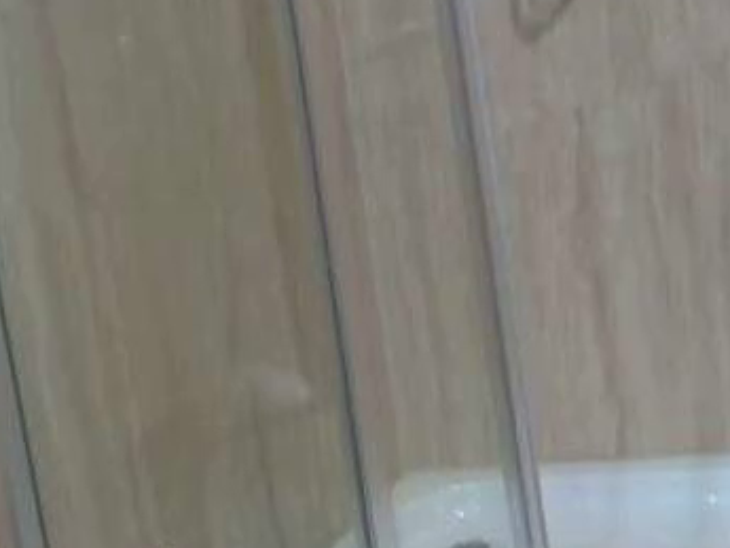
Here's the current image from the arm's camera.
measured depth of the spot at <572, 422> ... 998 millimeters
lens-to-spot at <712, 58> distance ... 903 millimeters
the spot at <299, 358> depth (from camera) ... 520 millimeters
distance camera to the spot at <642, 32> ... 926 millimeters
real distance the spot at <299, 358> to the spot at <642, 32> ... 632 millimeters
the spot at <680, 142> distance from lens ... 921 millimeters
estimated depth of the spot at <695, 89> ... 912 millimeters
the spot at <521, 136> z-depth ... 983 millimeters
